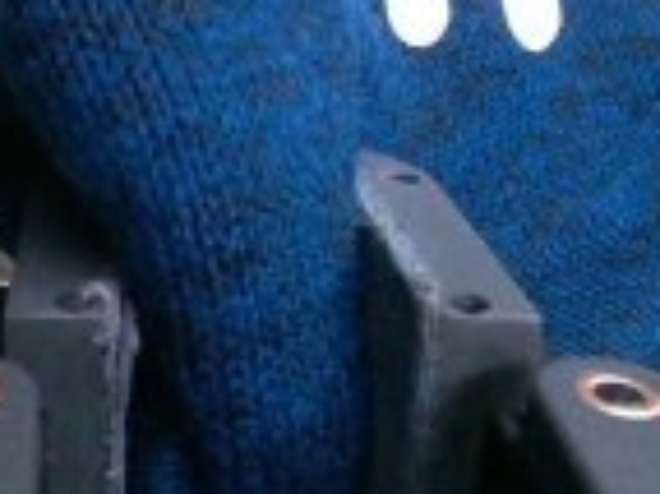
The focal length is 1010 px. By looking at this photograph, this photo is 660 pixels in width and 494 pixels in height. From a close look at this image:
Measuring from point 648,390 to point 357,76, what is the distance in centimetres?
3.8

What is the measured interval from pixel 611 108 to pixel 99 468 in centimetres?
9.7

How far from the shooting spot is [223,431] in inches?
3.34

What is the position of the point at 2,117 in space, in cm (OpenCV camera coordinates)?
(-3.5, -1.4, 10.2)

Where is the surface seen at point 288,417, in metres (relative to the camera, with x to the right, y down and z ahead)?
(-0.004, 0.014, 0.086)

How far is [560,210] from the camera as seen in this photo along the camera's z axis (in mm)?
138

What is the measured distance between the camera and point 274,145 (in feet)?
0.28

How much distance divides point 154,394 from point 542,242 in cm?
6.5

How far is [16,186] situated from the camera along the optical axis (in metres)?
0.11

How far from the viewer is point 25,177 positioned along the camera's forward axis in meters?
0.11

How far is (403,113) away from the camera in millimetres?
120

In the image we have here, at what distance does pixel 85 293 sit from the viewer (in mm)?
78

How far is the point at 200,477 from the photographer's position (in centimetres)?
8.7

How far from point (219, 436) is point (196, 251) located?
0.62 inches

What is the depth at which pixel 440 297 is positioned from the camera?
80mm

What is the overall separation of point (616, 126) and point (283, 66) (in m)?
0.07

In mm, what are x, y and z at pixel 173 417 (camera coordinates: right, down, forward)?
(-14, 15, 87)
